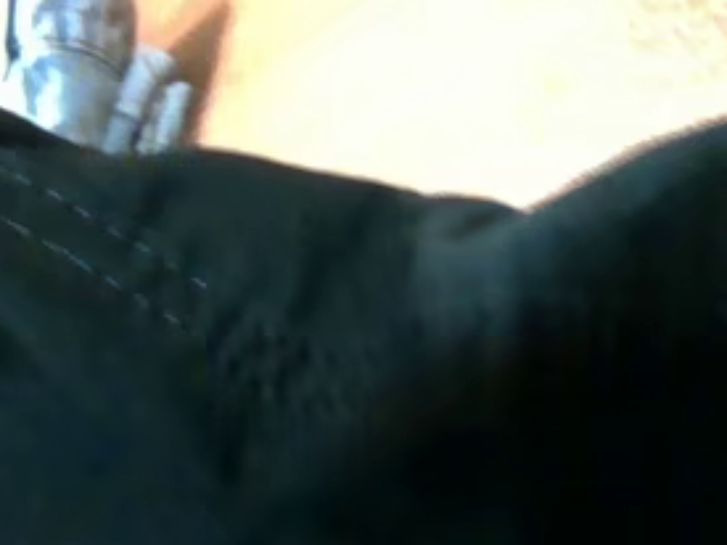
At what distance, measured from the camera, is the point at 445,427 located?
0.383ft

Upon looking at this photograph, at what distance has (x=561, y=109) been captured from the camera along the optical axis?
14.4cm

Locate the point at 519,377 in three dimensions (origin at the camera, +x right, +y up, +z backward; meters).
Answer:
(0.021, -0.014, -0.114)

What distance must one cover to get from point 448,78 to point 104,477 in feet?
0.337

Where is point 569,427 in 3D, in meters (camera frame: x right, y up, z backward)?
(0.028, -0.021, -0.113)

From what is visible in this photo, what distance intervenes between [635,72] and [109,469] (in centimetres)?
9.9

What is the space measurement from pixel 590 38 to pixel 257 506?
0.092 m

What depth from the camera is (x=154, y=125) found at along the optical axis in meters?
0.348

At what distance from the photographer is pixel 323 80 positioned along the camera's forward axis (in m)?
0.244

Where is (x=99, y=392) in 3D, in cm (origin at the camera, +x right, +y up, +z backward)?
(-3.7, -1.8, -13.5)

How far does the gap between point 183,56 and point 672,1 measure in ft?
0.953

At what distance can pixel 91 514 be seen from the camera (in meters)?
0.130

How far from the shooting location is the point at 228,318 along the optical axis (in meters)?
0.134

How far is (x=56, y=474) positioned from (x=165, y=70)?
0.250 meters

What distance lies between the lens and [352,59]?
23.0cm

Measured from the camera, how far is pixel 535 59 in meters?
0.156

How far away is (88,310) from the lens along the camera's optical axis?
0.138 m
